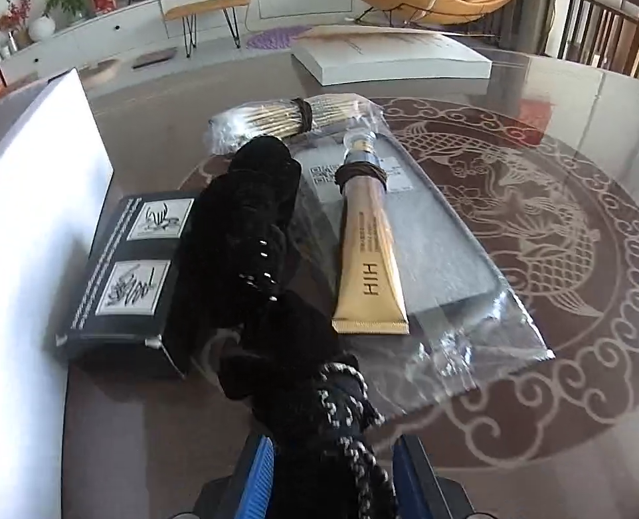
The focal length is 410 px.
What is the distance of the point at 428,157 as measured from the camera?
0.959ft

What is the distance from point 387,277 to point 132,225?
132 mm

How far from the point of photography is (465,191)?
26.3 cm

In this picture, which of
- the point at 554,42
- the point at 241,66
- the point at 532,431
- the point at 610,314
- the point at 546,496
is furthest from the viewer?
the point at 554,42

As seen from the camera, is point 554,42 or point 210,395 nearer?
point 210,395

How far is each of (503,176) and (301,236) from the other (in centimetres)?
16.1

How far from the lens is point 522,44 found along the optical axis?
6.725 ft

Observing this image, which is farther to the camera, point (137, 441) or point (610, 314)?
point (610, 314)

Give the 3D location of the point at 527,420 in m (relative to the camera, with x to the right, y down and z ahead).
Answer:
(0.092, 0.067, 0.152)

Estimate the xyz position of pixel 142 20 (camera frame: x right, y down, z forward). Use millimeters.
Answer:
(-1097, -1583, 2121)

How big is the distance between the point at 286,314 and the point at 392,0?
2025 millimetres

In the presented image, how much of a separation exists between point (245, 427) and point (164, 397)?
0.138 ft

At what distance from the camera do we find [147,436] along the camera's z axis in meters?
0.154

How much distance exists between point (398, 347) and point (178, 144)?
0.840 ft

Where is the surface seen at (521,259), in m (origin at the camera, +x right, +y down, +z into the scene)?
(0.116, -0.004, 0.219)

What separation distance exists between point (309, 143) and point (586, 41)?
232.7 centimetres

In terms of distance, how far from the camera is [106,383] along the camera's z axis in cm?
17.3

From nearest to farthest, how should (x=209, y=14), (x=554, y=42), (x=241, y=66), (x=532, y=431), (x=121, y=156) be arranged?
1. (x=532, y=431)
2. (x=121, y=156)
3. (x=241, y=66)
4. (x=554, y=42)
5. (x=209, y=14)

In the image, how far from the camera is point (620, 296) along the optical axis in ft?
0.654

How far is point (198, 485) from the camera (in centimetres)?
13.9

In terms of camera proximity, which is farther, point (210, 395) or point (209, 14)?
point (209, 14)

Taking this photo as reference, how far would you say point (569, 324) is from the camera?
187 millimetres

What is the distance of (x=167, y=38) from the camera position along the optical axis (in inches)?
88.63
